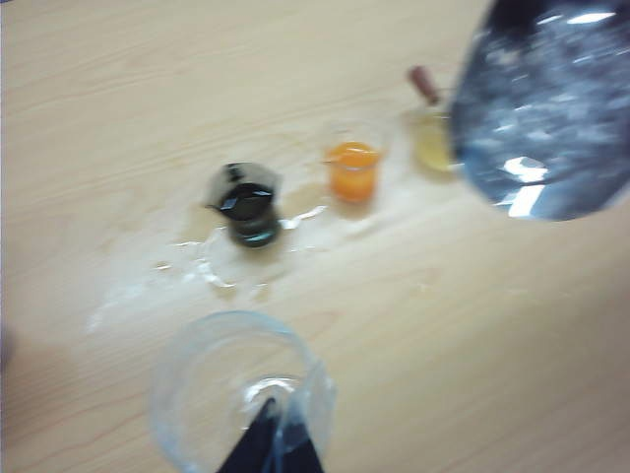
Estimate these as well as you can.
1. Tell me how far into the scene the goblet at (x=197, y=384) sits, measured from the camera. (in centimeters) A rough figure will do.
37 centimeters.
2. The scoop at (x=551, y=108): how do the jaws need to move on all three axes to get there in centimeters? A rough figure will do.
12 centimeters right, 3 centimeters up, 17 centimeters forward.
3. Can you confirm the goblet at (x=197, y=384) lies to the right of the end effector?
No.
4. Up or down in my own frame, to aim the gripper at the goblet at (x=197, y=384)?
Down.
